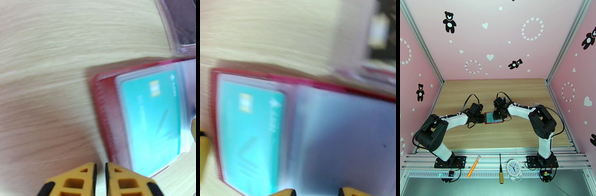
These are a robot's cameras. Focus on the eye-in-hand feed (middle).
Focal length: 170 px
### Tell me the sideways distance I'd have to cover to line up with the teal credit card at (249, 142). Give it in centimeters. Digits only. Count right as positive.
-4.4

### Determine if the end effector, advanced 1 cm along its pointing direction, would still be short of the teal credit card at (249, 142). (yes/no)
yes

